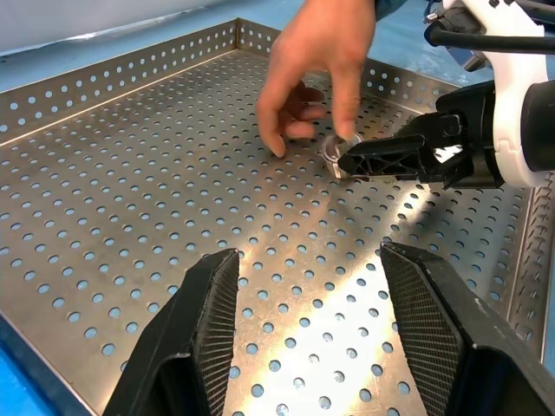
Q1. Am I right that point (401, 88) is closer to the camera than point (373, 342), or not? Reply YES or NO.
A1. NO.

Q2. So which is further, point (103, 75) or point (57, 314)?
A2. Point (103, 75).

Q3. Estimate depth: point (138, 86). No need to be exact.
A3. Roughly 377mm.

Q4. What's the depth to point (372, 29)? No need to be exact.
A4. Roughly 248mm.

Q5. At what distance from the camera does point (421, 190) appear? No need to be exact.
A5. Roughly 288mm.

